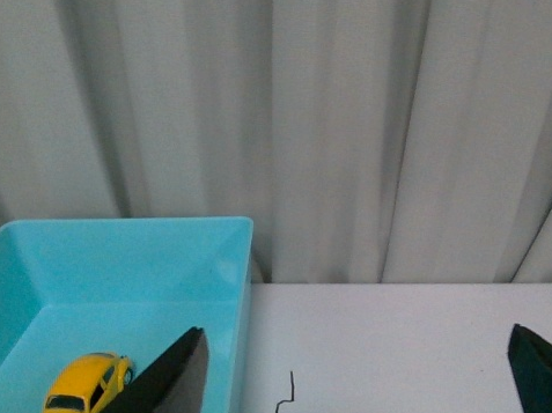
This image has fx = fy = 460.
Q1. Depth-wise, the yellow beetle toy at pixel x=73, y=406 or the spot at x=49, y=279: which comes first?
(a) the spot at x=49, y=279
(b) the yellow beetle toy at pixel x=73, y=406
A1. b

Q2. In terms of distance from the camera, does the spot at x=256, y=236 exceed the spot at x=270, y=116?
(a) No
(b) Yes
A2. b

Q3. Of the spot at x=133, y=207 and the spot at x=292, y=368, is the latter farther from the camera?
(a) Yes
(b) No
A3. b

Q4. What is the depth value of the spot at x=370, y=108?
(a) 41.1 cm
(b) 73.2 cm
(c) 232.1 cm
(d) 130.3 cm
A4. a

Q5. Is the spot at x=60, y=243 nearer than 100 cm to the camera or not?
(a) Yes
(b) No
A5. a

